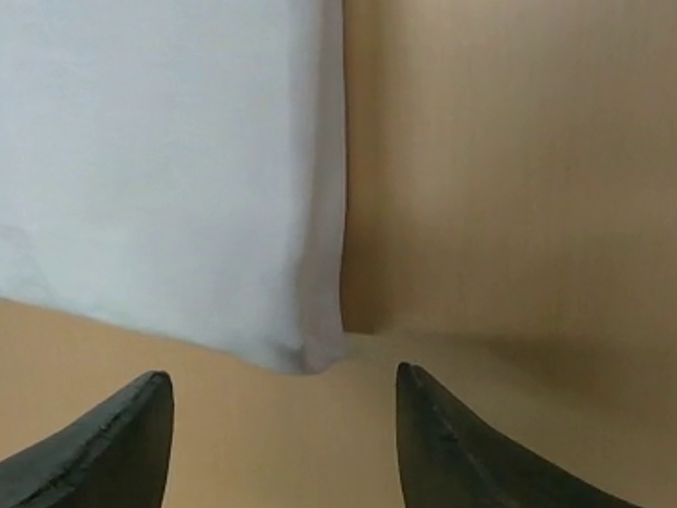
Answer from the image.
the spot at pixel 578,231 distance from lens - 141 millimetres
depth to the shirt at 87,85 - 174 millimetres
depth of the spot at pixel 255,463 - 205 millimetres
